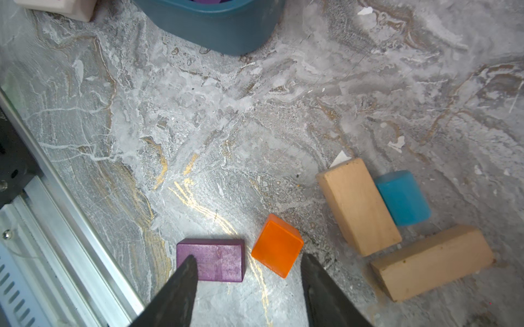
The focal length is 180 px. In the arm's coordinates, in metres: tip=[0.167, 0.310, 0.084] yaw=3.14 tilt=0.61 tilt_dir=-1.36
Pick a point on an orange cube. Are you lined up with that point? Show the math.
Orange cube: at (276, 244)
Where the gripper would land if lowered vertically: (260, 241)
Gap right in the image ≈ 0.012 m
Gap up in the image ≈ -0.002 m
Image right, in the arm's axes = (cos(yaw), sin(yaw)) = (cos(3.14), sin(3.14)) = (-1.000, 0.002)
Image up, in the arm's axes = (-sin(yaw), cos(yaw)) = (-0.002, -1.000)
Move = gap right × image right + gap up × image up = 0.012 × (-1.000, 0.002) + (-0.002) × (-0.002, -1.000) = (-0.012, 0.002) m
Target = tip + move = (0.167, 0.310) + (-0.012, 0.002) = (0.155, 0.312) m
Distance to move = √((-0.012)² + 0.002²) = 0.012 m
Lined up (within 0.02 m)? 0.012 < 0.02, so yes
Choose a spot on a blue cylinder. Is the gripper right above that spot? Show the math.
Blue cylinder: at (403, 198)
Where the gripper would land if lowered vertically: (260, 241)
Gap right in the image ≈ 0.100 m
Gap up in the image ≈ 0.031 m
Image right, in the arm's axes = (cos(yaw), sin(yaw)) = (cos(3.14), sin(3.14)) = (-1.000, 0.002)
Image up, in the arm's axes = (-sin(yaw), cos(yaw)) = (-0.002, -1.000)
Move = gap right × image right + gap up × image up = 0.100 × (-1.000, 0.002) + 0.031 × (-0.002, -1.000) = (-0.100, -0.031) m
Target = tip + move = (0.167, 0.310) + (-0.100, -0.031) = (0.067, 0.279) m
Distance to move = √((-0.100)² + (-0.031)²) = 0.105 m
Lined up (within 0.02 m)? 0.105 ≥ 0.02, so no
